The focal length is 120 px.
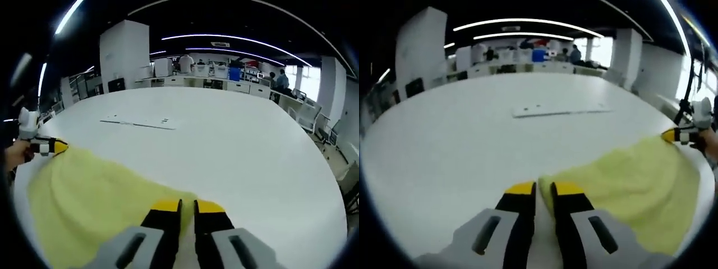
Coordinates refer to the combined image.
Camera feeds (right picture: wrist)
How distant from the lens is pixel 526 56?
1.831 meters

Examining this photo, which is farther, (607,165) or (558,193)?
(607,165)

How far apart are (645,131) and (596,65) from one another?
13.249ft

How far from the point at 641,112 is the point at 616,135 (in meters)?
0.273

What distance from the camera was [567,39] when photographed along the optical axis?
4828mm

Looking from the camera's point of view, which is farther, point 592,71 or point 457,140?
point 592,71

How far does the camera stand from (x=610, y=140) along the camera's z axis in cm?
19.6

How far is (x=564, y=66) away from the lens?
199.1 centimetres

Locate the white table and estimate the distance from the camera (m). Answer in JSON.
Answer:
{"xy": [443, 140], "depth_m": 0.165}

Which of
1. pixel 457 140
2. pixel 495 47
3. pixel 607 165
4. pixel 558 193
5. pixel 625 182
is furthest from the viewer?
pixel 495 47

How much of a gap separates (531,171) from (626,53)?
4522mm

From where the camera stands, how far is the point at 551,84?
1.565 ft

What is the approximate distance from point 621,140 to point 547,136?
0.476 feet

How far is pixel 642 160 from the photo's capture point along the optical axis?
146 mm

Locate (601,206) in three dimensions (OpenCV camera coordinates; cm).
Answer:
(6.0, 7.8, 9.4)

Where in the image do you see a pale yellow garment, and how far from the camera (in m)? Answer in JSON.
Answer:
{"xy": [628, 179], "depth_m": 0.119}

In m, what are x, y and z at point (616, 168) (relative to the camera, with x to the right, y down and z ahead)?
(0.101, 0.050, 0.136)

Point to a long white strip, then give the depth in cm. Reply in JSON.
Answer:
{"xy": [561, 109], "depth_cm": 27.7}

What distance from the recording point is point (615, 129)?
0.750 feet

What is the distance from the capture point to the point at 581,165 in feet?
0.489
